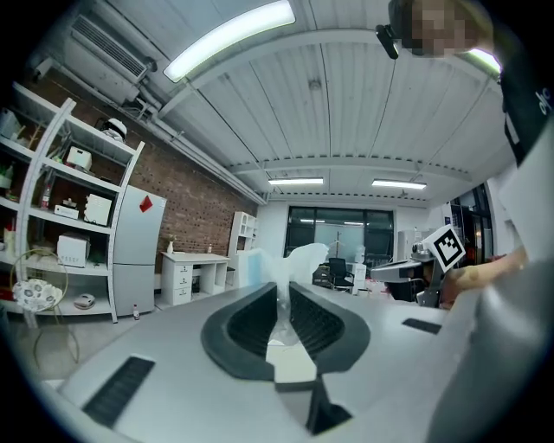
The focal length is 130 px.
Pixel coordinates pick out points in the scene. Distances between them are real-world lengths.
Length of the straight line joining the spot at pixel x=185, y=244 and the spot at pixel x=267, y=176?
254 cm.
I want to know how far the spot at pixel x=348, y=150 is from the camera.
203 cm.
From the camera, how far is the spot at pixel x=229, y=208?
341 cm.
